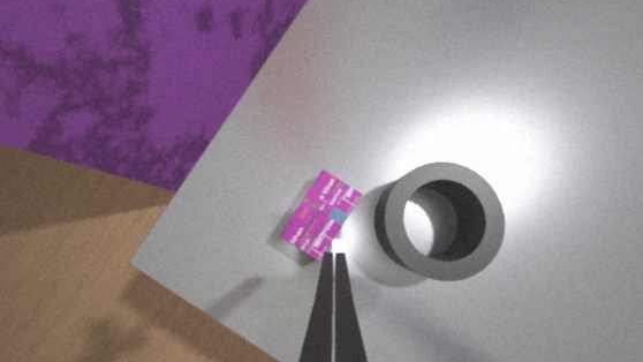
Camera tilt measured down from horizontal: 78°
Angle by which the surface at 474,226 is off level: 90°
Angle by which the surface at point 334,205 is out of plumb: 90°
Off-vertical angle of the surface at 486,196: 89°
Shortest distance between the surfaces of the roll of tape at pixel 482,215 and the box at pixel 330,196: 2.2 cm
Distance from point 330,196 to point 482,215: 14.5 cm
